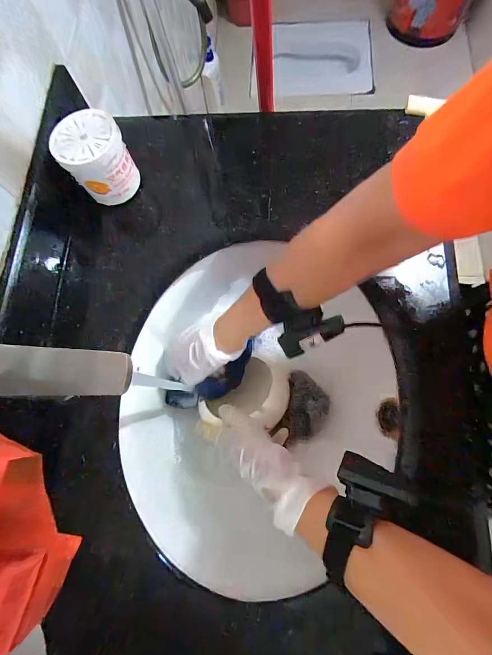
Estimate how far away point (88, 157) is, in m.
0.357
